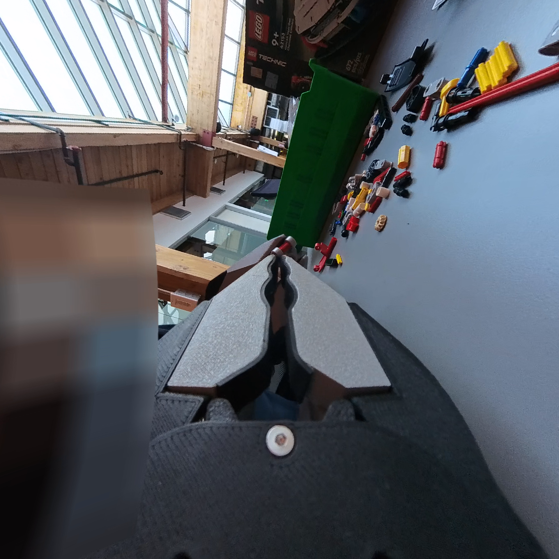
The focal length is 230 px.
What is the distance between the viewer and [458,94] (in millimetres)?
124

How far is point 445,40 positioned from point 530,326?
0.725ft

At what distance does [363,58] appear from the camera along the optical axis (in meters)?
0.463

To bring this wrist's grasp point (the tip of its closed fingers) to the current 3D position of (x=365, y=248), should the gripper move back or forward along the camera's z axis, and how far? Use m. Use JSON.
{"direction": "forward", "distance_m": 0.053}

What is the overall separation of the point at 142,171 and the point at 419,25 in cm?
478.2

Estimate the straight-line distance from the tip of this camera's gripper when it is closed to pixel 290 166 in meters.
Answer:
0.287

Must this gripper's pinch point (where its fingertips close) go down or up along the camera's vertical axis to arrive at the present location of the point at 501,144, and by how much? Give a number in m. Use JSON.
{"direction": "up", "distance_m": 0.039}

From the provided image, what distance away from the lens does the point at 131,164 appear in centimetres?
372.6

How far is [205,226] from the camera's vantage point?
466.6cm

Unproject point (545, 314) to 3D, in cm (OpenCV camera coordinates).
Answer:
(7.0, 0.9, 6.2)

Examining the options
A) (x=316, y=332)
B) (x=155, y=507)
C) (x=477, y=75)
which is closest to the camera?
(x=155, y=507)

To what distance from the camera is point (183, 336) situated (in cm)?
7.9

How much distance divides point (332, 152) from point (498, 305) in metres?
0.358

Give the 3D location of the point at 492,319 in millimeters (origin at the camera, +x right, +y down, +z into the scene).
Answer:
(69, 13, 76)

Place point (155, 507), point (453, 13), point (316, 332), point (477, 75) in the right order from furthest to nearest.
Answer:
point (453, 13) > point (477, 75) > point (316, 332) > point (155, 507)

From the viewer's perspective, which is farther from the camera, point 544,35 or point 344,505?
point 544,35

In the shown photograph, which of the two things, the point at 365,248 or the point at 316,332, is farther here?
the point at 365,248

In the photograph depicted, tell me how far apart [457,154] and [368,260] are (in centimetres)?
9.0

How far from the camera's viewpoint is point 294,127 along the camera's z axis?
346 mm

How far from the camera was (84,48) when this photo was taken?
375.8 centimetres

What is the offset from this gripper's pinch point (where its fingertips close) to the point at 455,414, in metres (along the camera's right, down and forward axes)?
(0.044, 0.048, -0.094)

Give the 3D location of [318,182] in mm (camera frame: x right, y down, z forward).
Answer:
(67, -165, 400)

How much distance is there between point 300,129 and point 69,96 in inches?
197.82

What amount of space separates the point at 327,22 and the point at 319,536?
0.652m

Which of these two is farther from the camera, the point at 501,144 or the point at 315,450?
the point at 501,144

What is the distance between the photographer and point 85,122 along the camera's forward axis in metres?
2.968

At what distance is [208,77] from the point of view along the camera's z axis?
14.549 feet
